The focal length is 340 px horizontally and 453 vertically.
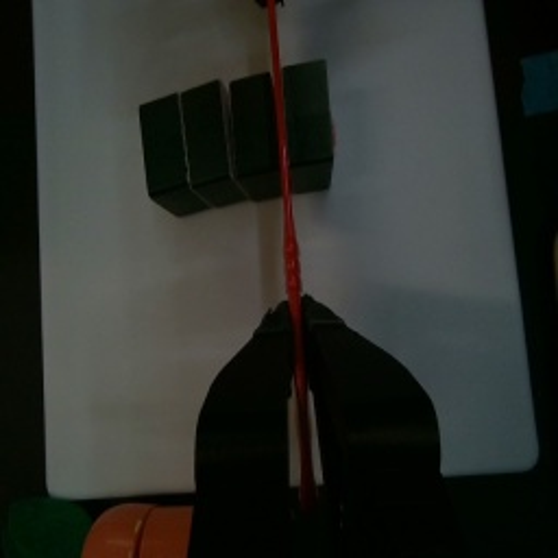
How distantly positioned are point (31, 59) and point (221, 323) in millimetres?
193

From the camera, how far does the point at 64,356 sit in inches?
8.46

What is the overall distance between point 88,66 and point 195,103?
4.35 inches

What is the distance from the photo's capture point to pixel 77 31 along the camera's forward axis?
229 mm

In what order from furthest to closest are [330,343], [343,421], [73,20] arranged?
[73,20] > [330,343] > [343,421]

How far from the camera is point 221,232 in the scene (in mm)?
205

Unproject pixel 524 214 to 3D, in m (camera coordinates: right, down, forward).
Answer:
(0.129, -0.026, 0.179)

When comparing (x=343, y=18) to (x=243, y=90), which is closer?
(x=243, y=90)

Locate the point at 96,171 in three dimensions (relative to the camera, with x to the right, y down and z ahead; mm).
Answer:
(-120, -53, 220)

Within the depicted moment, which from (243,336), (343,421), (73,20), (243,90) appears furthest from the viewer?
(73,20)

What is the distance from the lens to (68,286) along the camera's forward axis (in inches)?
8.57

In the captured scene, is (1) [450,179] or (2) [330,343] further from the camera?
(1) [450,179]

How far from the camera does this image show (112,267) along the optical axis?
214 mm

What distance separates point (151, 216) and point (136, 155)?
3.2 cm

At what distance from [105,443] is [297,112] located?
183 mm

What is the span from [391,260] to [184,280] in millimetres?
121

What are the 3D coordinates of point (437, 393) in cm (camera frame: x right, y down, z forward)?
(8.3, 4.5, 18.0)

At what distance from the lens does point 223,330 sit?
7.90 inches

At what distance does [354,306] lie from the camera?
0.624ft

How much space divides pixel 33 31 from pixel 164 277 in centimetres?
16.4

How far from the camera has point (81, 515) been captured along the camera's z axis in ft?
0.645

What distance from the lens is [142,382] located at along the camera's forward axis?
206 mm

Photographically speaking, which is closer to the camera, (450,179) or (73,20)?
(450,179)
